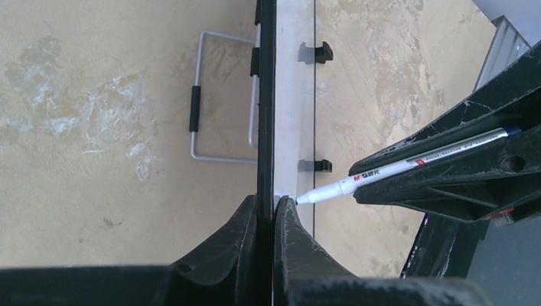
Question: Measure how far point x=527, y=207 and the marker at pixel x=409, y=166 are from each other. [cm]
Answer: 7

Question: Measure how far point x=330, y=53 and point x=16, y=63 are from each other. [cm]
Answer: 34

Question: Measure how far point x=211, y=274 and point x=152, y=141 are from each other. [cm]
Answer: 32

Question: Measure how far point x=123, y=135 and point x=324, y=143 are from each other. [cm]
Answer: 24

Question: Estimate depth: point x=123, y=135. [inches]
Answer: 14

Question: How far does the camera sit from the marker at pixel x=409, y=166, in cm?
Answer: 18

